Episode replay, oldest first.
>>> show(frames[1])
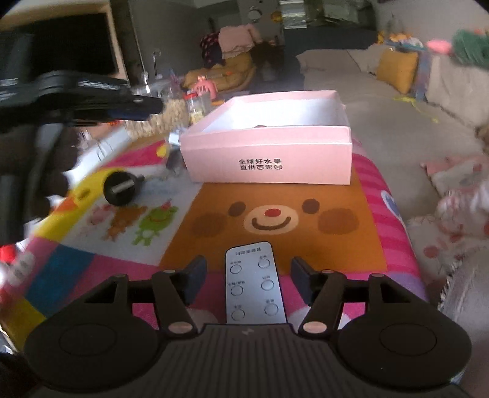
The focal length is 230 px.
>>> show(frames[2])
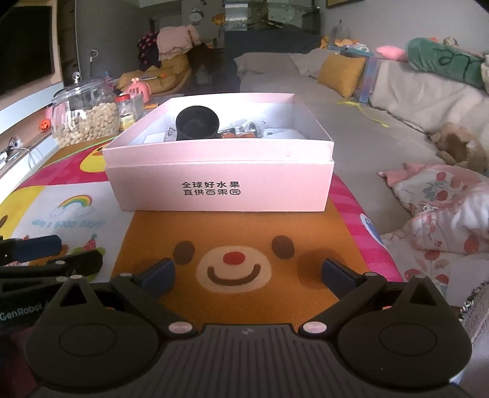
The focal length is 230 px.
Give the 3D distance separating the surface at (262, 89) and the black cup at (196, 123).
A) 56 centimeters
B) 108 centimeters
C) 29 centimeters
B
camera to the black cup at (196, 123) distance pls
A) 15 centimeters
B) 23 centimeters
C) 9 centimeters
B
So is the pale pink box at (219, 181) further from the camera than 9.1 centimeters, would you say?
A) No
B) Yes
B
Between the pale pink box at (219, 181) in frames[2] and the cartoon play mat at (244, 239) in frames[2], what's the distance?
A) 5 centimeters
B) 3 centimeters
A
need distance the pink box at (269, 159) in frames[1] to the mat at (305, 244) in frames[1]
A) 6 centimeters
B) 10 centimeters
B
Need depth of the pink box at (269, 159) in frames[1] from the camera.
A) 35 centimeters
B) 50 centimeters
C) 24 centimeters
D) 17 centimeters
C
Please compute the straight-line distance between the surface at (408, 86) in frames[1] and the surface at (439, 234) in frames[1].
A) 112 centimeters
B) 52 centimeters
A
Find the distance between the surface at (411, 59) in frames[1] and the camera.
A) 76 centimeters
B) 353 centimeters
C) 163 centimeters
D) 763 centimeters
A
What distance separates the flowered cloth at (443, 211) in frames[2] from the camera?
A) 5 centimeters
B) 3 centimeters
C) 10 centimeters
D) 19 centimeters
D
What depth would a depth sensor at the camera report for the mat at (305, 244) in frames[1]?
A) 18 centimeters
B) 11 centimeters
A
